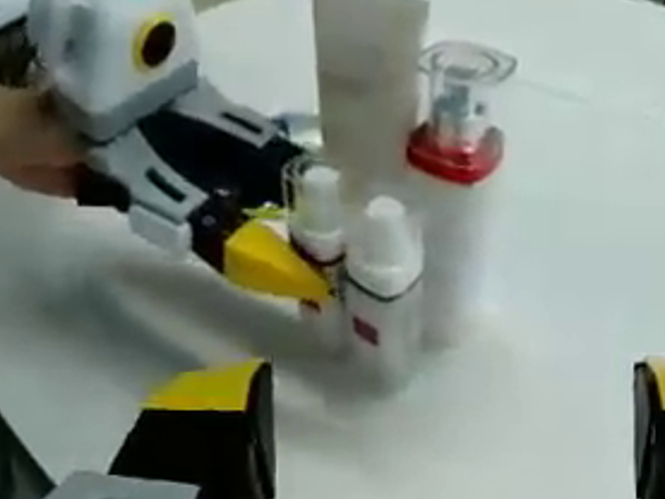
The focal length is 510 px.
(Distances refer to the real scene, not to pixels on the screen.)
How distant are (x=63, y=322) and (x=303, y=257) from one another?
0.20 m

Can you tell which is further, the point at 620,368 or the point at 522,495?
the point at 620,368

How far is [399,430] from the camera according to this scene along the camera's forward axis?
0.26 meters

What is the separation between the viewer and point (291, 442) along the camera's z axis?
255 millimetres

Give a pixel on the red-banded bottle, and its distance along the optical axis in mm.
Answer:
[459, 178], 208 mm

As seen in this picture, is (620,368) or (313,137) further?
(313,137)

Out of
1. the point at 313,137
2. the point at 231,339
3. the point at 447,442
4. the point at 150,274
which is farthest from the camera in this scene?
the point at 313,137

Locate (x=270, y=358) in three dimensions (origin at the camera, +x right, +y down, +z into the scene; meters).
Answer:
(-0.038, 0.064, 0.295)

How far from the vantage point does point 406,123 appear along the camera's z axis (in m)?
0.23

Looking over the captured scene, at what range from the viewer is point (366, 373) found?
0.27 metres

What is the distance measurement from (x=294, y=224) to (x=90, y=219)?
24.3cm

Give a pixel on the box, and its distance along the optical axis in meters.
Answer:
(366, 58), 0.216 meters

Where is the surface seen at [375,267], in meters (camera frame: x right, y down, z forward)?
(0.018, 0.007, 0.212)

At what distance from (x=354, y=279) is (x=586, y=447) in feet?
0.51

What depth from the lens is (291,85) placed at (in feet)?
1.78

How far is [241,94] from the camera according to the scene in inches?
20.90

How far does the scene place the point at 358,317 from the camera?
0.774 ft

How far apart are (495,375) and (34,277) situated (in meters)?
0.33

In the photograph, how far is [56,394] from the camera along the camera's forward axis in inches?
10.75
